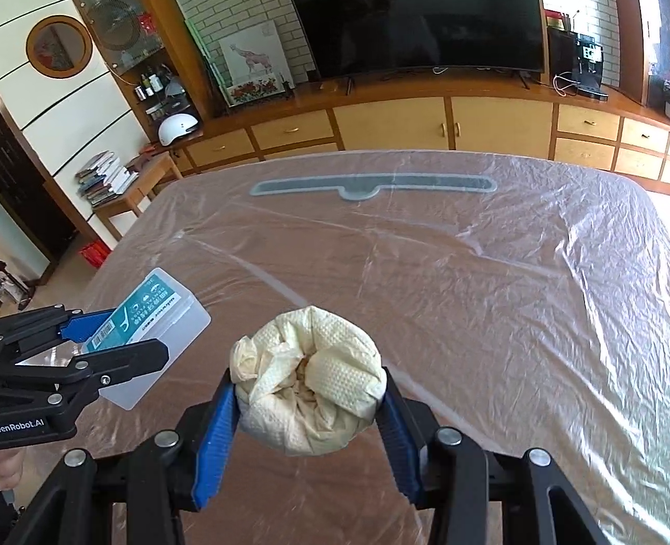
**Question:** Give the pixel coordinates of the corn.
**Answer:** I can't spot any corn.

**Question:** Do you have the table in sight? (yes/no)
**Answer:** Yes.

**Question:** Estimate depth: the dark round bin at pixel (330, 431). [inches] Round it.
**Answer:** No dark round bin in view, so I can't say.

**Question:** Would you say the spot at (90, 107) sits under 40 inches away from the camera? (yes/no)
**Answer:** No.

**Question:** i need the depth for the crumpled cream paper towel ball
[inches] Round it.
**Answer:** 4 inches.

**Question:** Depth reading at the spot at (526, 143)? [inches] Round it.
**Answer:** 54 inches.

